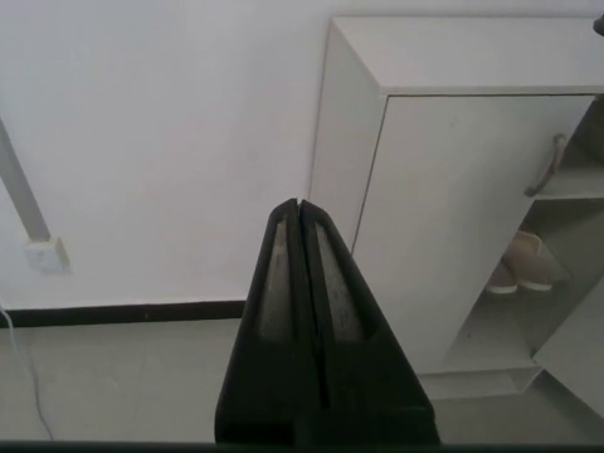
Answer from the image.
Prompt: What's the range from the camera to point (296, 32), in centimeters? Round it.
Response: 65 cm

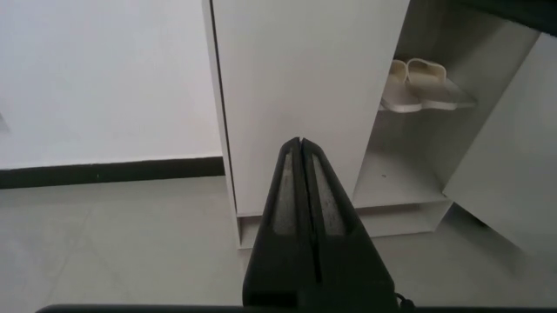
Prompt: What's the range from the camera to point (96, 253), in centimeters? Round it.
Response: 68 cm

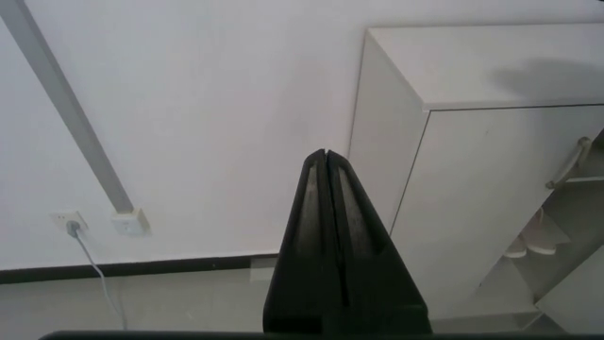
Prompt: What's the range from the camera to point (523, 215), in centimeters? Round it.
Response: 50 cm

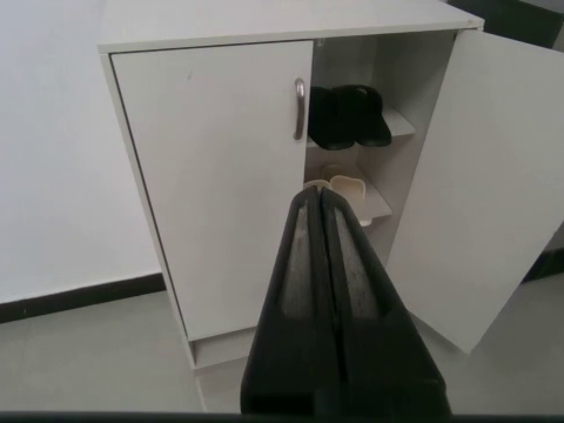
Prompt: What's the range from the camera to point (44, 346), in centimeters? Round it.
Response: 96 cm

